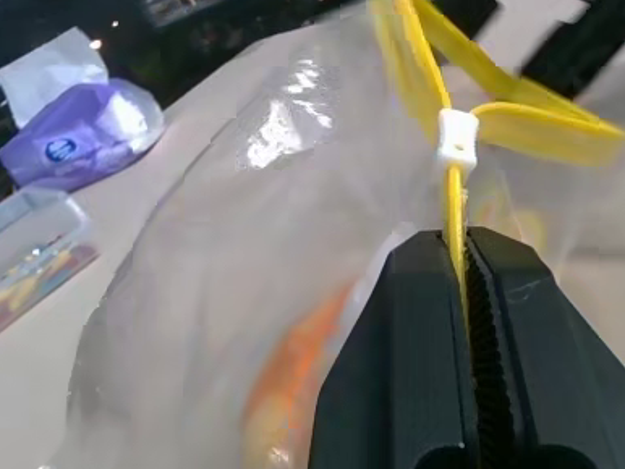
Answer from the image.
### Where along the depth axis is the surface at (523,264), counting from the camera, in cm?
Somewhere near 7.8 centimetres.

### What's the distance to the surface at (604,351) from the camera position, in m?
The depth is 0.066 metres.

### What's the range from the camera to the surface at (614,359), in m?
The surface at (614,359) sits about 0.065 metres away.

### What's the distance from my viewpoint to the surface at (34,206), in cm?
The camera is 50.9 centimetres from the surface at (34,206).

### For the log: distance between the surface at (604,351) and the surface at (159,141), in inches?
It comes to 23.8 inches.

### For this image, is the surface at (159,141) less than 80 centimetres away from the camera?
Yes

